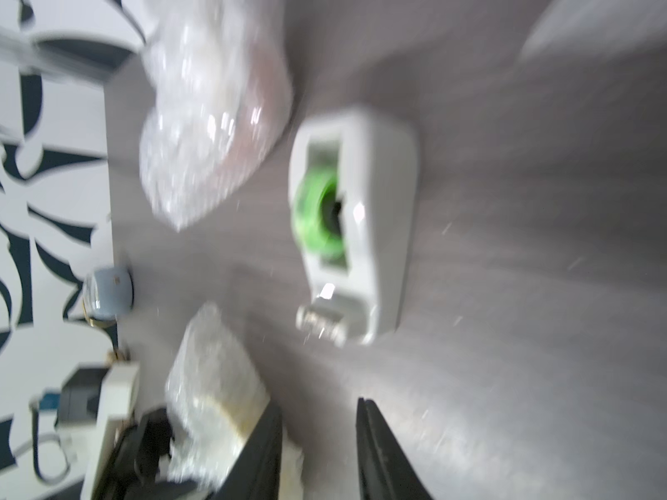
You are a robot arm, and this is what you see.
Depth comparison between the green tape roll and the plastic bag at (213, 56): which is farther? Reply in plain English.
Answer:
I think the plastic bag.
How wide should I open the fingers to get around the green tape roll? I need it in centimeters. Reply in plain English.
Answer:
My estimate is 2.3 cm.
